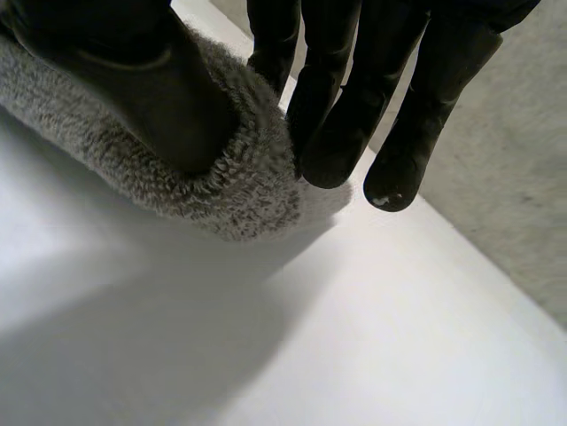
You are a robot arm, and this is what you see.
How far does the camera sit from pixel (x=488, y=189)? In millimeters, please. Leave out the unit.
556

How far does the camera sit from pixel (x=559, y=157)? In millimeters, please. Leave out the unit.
504

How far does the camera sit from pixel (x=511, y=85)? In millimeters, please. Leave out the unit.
514

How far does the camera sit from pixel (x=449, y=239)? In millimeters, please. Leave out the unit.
545

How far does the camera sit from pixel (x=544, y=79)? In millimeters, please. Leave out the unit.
494

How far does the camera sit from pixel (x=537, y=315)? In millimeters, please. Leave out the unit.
532

